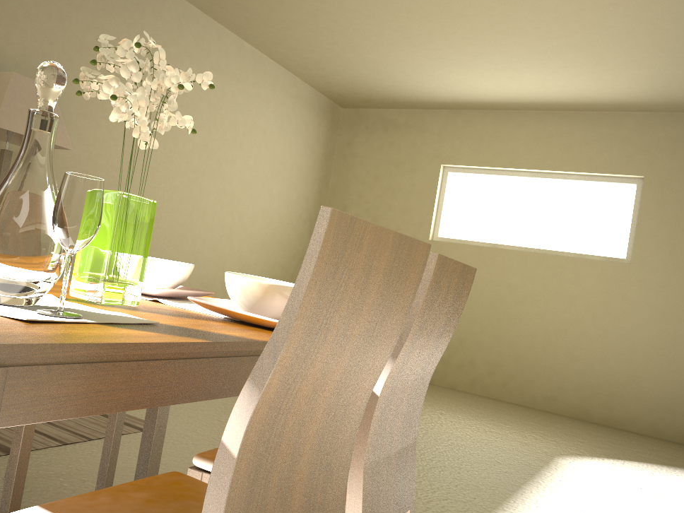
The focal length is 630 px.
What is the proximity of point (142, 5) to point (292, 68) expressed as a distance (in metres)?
1.93

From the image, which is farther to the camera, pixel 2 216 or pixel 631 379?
pixel 631 379

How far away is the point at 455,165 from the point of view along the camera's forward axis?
6850 mm

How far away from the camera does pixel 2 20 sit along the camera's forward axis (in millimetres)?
3852

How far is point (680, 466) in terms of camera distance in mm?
4620

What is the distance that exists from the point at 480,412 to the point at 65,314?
4938mm

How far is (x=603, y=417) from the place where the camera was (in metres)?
5.87

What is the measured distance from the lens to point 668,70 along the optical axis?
4.97 metres

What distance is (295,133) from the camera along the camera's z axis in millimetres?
6773

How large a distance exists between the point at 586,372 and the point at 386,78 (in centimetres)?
344

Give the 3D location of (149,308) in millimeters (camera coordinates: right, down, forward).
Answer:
(-449, 121, 1459)

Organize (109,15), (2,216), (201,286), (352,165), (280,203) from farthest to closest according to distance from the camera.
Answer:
(352,165), (280,203), (201,286), (109,15), (2,216)

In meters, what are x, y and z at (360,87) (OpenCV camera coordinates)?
(0.20, -1.80, 6.66)

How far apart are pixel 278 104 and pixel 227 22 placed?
1125 millimetres

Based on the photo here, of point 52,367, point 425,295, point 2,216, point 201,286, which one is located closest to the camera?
point 52,367

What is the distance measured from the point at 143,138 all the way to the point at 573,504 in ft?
9.43

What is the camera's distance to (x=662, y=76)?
5114mm

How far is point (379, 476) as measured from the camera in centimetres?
138

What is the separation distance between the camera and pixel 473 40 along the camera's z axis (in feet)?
16.4

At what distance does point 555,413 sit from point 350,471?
5283 mm

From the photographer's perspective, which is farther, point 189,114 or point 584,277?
point 584,277

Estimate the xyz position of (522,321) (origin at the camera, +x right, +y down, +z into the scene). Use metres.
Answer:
(1.81, 0.66, 6.31)

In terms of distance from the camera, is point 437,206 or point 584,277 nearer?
point 584,277
